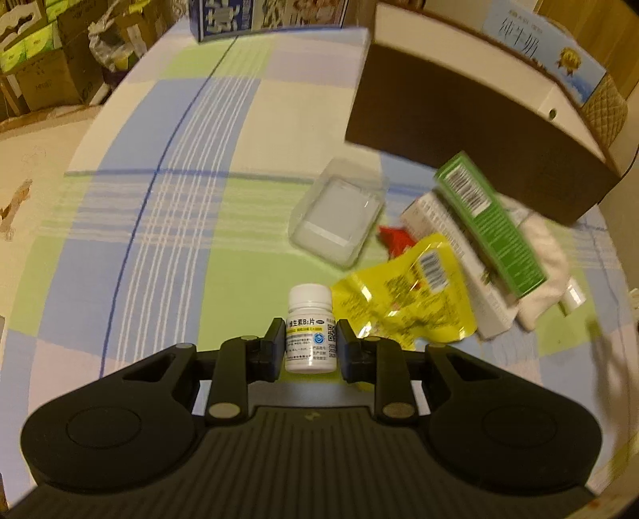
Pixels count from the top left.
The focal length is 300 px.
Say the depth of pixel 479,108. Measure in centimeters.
About 22.0 cm.
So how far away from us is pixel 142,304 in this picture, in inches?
That's 7.6 in.
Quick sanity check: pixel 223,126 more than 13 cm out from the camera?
Yep.
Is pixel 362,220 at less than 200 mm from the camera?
Nope.
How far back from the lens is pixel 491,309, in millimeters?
Estimated at 200 mm.
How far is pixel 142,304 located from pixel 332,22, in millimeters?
Approximately 571 mm.
